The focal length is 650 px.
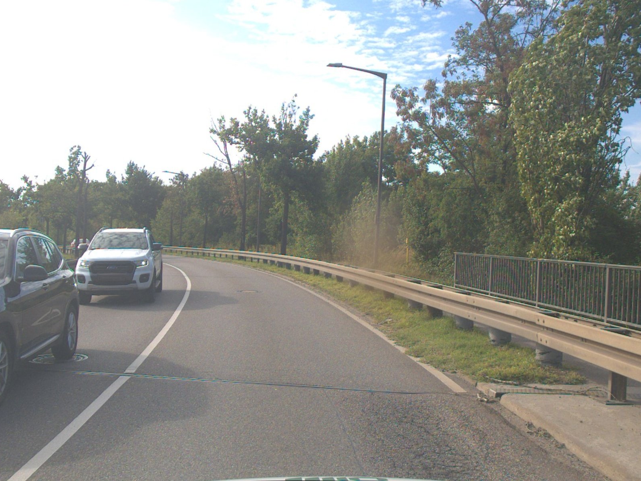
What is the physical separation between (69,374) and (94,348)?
197 cm

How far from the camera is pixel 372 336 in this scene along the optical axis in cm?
1018

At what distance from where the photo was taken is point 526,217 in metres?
17.5

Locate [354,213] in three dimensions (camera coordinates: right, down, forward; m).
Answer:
(2.09, -1.54, 39.51)

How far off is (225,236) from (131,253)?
2527 inches

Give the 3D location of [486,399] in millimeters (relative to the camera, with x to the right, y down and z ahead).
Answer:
(1611, 1465, 6317)

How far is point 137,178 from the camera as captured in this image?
7699 cm

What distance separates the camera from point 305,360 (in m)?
8.32

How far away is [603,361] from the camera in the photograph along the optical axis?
17.9 ft

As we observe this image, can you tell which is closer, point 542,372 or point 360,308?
point 542,372

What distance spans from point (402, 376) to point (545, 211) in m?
8.55

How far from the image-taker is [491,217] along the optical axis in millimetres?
19358

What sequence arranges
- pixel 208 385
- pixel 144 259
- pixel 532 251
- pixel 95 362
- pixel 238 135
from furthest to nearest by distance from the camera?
pixel 238 135
pixel 144 259
pixel 532 251
pixel 95 362
pixel 208 385

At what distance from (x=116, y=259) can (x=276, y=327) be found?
5738 millimetres

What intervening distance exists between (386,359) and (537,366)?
2.18m

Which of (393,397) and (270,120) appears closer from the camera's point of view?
(393,397)

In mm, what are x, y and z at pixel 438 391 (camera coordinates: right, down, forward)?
(1206, 1466, 6663)

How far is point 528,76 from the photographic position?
12888 millimetres

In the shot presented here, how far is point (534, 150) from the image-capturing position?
13.9 metres

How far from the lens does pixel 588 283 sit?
38.3 feet

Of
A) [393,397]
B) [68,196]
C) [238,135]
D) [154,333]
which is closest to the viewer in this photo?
[393,397]

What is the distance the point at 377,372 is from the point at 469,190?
1554cm

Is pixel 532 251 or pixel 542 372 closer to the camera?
pixel 542 372
